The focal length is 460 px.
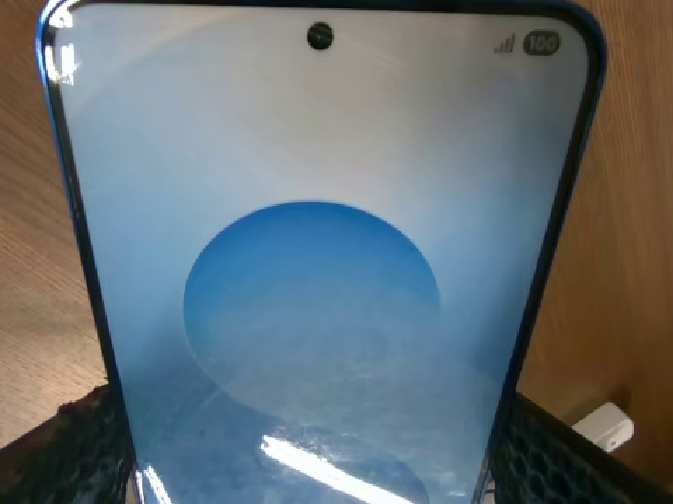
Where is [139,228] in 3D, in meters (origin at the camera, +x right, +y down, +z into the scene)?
(-0.030, -0.004, 0.068)

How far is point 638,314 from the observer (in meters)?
0.428

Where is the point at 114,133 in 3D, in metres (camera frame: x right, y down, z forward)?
(-0.031, -0.017, 0.063)

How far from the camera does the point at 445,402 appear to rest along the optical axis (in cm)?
8.3

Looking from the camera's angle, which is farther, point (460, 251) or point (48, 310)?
point (48, 310)

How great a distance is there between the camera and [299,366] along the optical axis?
3.13 inches

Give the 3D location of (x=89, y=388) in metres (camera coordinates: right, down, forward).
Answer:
(-0.143, 0.079, 0.257)

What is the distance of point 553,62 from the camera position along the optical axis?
5.9cm

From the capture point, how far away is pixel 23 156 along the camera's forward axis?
184 mm

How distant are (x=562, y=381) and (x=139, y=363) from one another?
0.458 meters

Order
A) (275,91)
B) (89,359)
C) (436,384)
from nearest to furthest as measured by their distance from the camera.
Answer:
(275,91), (436,384), (89,359)

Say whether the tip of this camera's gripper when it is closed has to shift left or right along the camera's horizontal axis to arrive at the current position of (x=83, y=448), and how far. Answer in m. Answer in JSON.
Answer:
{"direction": "left", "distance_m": 0.037}

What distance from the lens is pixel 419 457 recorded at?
8.9 centimetres

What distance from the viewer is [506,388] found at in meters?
0.082

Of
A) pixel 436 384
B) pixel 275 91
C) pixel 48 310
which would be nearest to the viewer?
pixel 275 91

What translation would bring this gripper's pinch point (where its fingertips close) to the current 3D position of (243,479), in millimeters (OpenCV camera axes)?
(-15, 13, -3)

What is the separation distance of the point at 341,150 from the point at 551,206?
32 mm

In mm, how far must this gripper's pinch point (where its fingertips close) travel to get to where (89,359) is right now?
203

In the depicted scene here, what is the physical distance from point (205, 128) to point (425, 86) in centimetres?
3.0

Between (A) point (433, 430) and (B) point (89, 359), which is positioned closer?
(A) point (433, 430)

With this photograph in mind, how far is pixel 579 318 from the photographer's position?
39.6 cm

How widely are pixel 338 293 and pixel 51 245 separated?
190mm

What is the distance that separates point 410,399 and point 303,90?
56 millimetres

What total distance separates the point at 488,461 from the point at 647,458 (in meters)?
0.740

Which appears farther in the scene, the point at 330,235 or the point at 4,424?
the point at 4,424

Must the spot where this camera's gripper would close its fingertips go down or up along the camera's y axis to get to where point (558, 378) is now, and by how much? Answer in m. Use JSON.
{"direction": "down", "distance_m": 0.087}

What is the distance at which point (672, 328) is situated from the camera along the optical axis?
1.524ft
